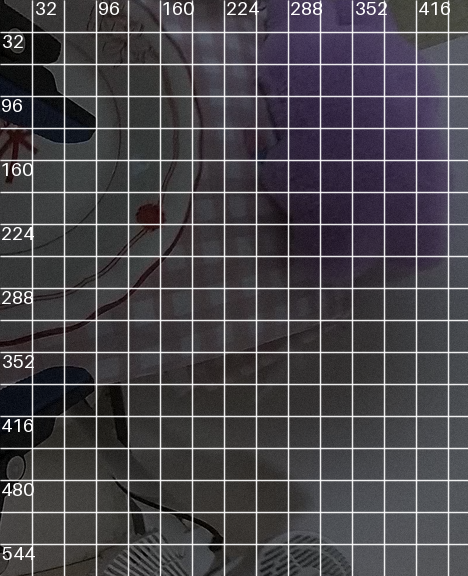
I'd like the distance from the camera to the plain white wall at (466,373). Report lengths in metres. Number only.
0.239

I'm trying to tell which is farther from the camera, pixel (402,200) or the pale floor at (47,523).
pale floor at (47,523)

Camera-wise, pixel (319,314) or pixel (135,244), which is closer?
pixel (135,244)

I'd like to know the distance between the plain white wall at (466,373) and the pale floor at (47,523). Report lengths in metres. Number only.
1.054

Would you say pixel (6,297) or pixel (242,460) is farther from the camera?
pixel (242,460)

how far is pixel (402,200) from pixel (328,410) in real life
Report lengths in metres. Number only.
0.237

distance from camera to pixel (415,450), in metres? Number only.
0.277

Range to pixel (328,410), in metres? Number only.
0.352

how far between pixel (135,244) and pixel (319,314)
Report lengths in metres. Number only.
0.167

